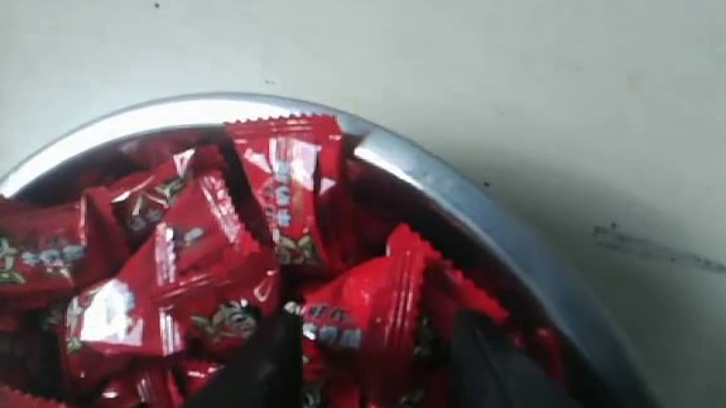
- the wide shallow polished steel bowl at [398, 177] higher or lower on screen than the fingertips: higher
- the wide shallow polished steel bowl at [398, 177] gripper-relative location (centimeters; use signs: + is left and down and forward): (-0.4, -3.1, 1.4)
